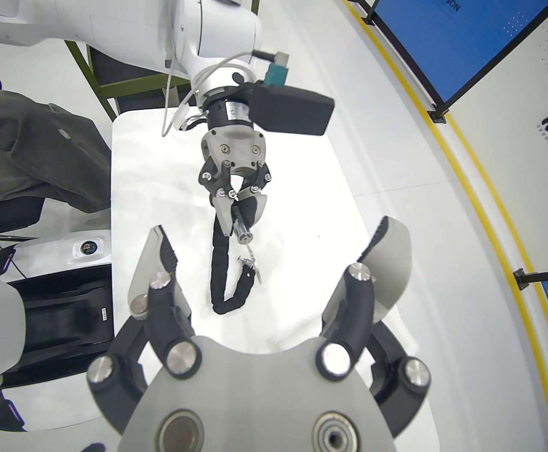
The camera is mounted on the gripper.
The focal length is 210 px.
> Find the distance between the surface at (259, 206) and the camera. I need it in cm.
24.0 cm from the camera.
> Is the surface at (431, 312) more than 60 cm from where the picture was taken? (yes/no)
Yes.
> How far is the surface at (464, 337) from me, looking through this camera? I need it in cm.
That's 111.5 cm.
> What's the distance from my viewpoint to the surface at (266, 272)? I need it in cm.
45.7 cm, roughly.
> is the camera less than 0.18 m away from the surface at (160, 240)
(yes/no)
Yes.
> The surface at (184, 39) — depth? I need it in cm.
21.6 cm, roughly.
